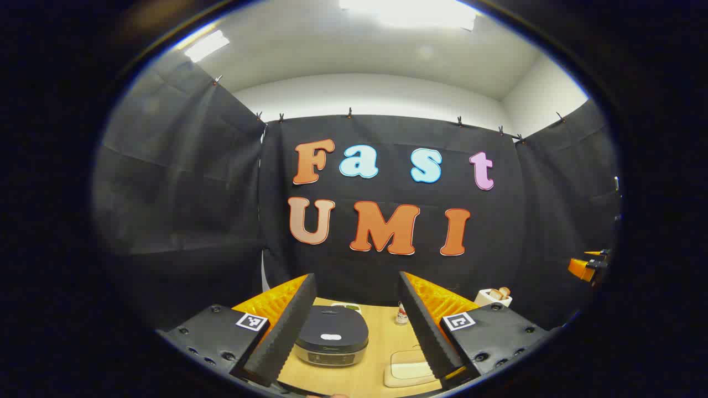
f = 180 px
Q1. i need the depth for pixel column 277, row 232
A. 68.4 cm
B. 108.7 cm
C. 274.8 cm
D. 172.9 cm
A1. B

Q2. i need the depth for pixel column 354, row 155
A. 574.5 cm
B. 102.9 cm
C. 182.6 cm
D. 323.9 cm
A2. B

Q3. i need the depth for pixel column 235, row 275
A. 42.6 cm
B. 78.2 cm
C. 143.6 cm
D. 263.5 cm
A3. B

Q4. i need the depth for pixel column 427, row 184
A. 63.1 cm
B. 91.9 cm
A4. B

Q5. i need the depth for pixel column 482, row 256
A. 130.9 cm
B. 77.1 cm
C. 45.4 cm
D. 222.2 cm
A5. B

